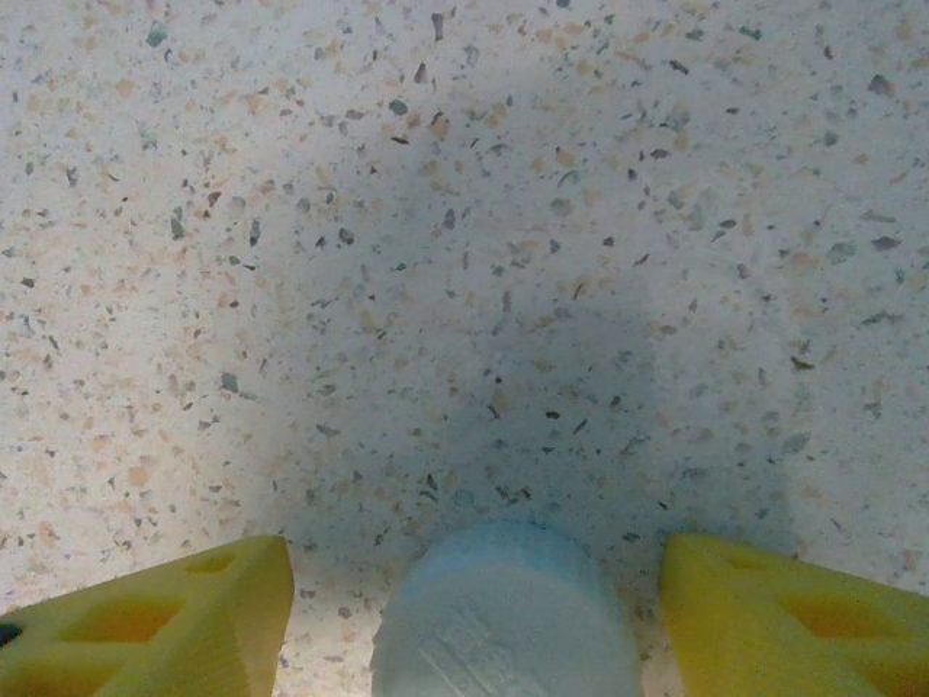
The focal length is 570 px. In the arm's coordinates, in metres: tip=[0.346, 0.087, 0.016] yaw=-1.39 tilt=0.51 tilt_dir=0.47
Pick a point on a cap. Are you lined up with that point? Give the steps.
Cap: at (501, 619)
Spot straight below the gripper: (477, 560)
Error right in the image ≈ 0.004 m
Error up in the image ≈ -0.009 m
Image right, in the arm's axes = (cos(yaw), sin(yaw)) = (cos(-1.39), sin(-1.39)) = (0.180, -0.984)
Image up, in the arm's axes = (-sin(yaw), cos(yaw)) = (0.984, 0.180)
Move = error right · image right + error up · image up = 0.004 · (0.180, -0.984) + (-0.009) · (0.984, 0.180) = (-0.008, -0.006) m
New position = tip + move = (0.346, 0.087) + (-0.008, -0.006) = (0.338, 0.081) m
Distance to move = √((-0.008)² + (-0.006)²) = 0.010 m
Lined up (within 0.02 m)? 0.010 < 0.02, so yes
